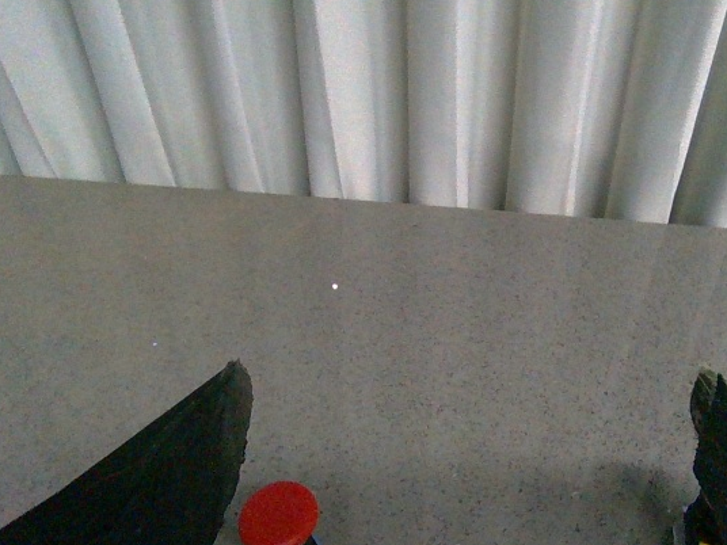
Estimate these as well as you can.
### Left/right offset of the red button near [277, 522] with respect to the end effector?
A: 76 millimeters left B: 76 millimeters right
A

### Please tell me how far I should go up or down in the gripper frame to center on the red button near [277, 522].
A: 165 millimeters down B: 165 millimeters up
A

